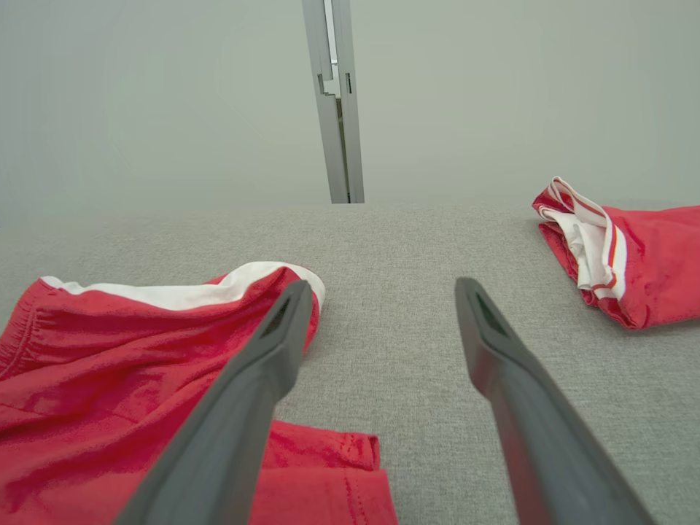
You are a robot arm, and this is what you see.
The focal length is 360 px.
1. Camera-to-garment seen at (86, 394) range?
~21.8 centimetres
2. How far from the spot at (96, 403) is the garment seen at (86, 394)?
~0.8 centimetres
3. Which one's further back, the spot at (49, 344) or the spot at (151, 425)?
The spot at (49, 344)
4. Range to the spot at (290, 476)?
~16.0 centimetres
